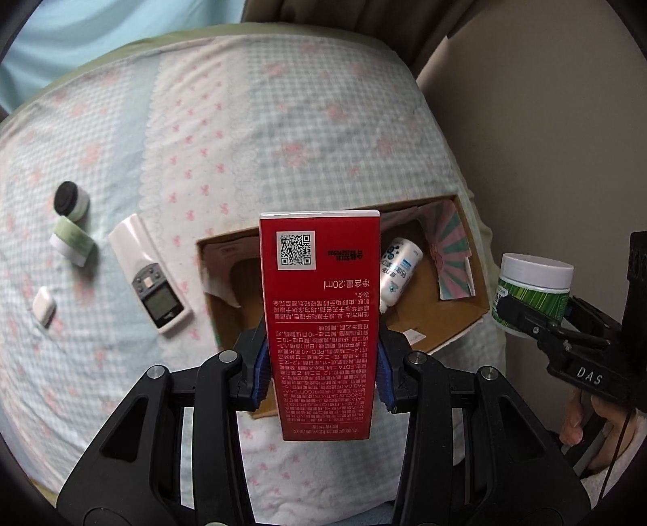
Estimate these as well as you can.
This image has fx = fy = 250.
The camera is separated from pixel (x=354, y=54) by 0.438 meters.
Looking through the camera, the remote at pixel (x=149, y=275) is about 0.260 meters away.
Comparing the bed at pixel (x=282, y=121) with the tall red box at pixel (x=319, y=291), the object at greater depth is the bed.
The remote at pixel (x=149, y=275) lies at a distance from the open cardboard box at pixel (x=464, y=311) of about 0.412 meters.
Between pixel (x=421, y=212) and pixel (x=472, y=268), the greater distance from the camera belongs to pixel (x=421, y=212).
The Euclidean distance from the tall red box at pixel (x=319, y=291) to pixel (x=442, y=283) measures 0.316 meters.
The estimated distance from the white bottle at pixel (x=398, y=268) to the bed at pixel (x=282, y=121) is 0.282 meters.
